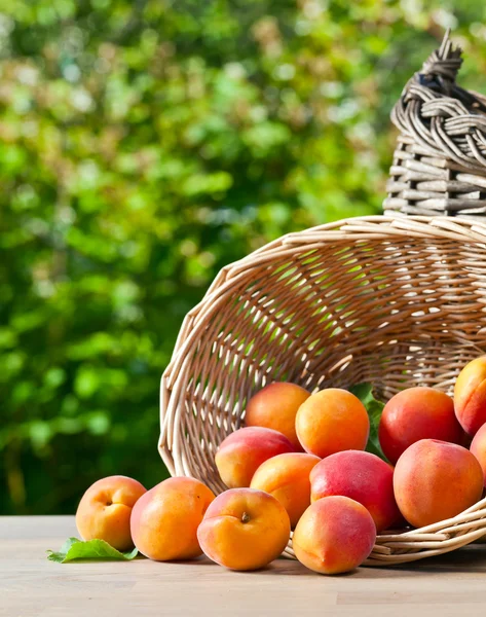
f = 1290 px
Query: Please work out how wide the apricot @ [245, 529] is. I need it in m. Just the number.
Result: 0.049
